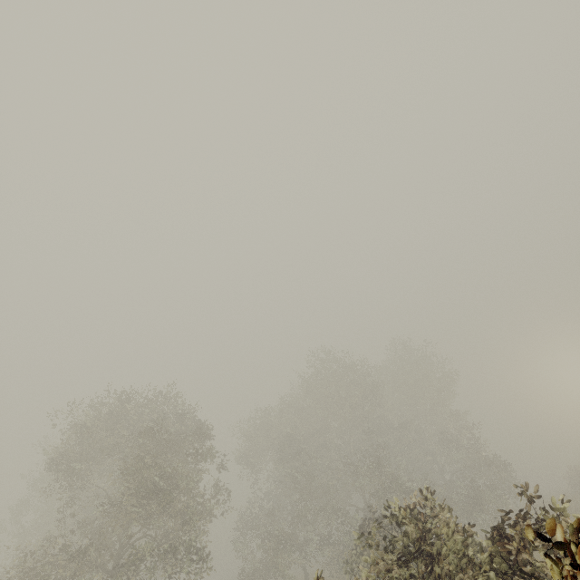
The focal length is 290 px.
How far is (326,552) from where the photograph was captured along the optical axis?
2172 centimetres

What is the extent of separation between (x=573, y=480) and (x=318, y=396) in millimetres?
29366

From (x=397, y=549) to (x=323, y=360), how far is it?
2208 cm

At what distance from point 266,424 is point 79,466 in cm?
1682

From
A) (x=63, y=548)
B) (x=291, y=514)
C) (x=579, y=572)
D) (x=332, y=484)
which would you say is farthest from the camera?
(x=291, y=514)

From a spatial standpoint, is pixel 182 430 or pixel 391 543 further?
pixel 182 430

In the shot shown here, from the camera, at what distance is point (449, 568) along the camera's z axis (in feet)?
19.0

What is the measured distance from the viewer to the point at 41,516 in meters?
23.6

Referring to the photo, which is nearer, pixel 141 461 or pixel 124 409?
pixel 141 461

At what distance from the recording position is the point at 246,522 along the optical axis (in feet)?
83.9

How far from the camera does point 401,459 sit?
1028 inches

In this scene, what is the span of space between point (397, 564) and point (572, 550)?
6183 mm

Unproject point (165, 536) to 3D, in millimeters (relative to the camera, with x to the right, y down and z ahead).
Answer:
(-6308, 12501, 14680)

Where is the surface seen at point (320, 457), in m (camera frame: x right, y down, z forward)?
(2.60, 14.33, 24.86)

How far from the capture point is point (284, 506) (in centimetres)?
2598

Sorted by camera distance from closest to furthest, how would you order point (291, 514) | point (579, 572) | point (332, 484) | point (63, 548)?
point (579, 572)
point (63, 548)
point (332, 484)
point (291, 514)

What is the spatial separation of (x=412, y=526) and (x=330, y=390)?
22383mm

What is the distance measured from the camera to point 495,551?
5152mm

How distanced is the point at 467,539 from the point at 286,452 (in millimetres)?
19842

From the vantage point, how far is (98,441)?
15148mm

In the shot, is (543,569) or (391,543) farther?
(391,543)

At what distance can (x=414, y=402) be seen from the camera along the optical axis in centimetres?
3170

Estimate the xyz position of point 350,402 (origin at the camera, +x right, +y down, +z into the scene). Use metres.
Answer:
(5.14, 9.62, 24.72)
